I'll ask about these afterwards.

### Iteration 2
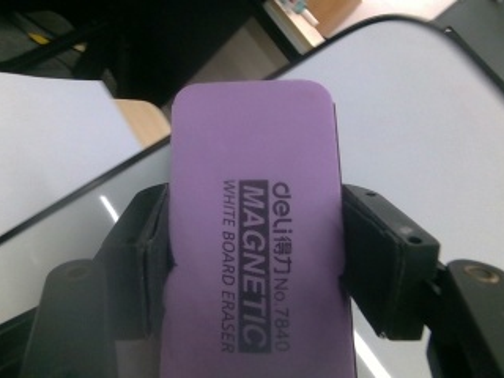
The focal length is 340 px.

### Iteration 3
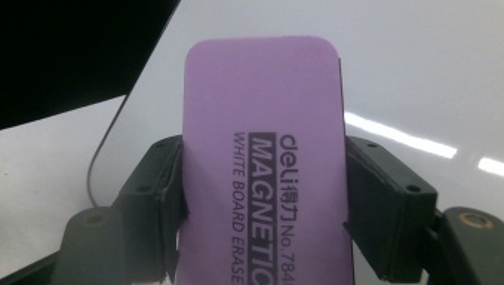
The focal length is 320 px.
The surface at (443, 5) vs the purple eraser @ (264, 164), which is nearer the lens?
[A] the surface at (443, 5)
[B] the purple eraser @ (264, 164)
B

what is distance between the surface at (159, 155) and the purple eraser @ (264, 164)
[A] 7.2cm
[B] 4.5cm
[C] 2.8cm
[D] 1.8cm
C

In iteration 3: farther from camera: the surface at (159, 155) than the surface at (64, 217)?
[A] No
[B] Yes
A

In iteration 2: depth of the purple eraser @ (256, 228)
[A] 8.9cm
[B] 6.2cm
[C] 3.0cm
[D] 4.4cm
A

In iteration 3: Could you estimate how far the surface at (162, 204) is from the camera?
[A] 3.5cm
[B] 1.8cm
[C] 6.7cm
C

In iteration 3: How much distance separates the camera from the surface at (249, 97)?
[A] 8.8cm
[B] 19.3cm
A

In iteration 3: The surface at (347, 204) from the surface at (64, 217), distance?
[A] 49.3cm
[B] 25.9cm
B

